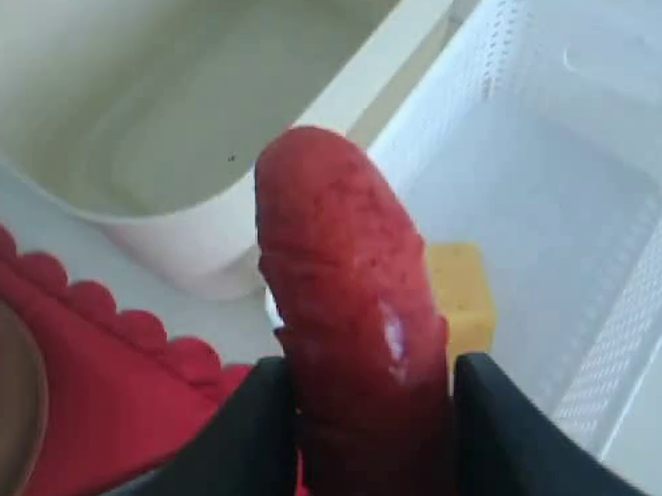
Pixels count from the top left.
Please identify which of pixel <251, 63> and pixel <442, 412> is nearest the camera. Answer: Pixel <442, 412>.
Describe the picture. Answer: A gripper's dark fingers are around a shiny red sausage-like object, with a cream tub, a white mesh basket, a yellow block and a scallop-edged red cloth behind it.
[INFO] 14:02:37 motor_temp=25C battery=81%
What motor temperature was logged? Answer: 25 °C
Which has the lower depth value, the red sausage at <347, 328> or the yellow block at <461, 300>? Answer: The red sausage.
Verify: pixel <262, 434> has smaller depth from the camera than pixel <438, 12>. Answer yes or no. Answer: Yes.
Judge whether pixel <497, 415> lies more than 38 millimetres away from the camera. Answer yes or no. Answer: Yes.
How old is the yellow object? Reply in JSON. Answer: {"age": null, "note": "can't tell from the photo"}
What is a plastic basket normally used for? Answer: It is normally used for holding and organizing small items.
